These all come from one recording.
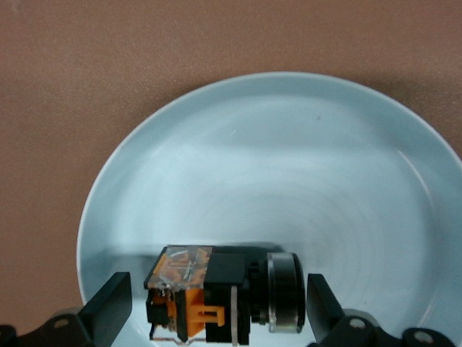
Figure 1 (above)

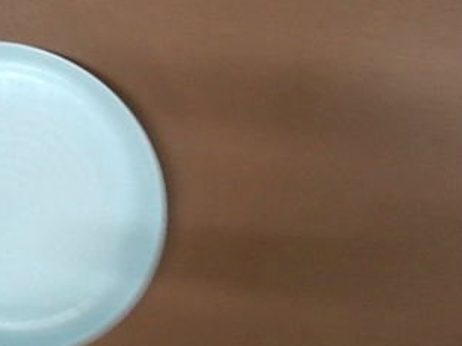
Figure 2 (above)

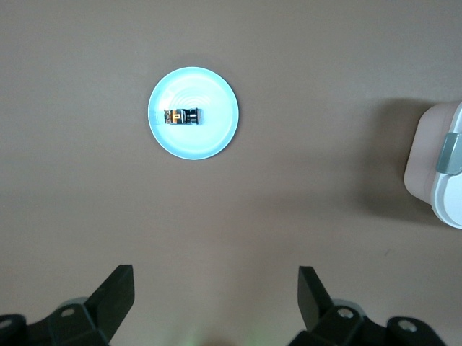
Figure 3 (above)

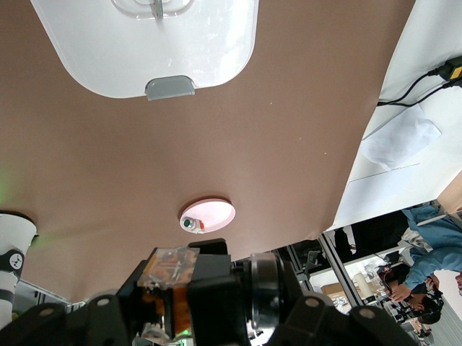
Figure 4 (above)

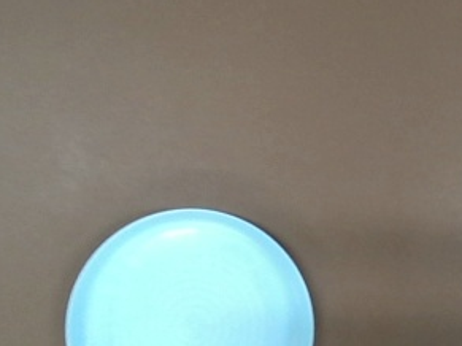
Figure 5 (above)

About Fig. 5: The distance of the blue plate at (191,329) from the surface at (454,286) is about 21.5 centimeters.
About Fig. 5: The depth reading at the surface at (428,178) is 48.5 centimeters.
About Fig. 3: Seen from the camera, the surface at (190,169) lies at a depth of 60.8 centimeters.
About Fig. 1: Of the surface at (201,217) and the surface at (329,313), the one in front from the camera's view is the surface at (329,313).
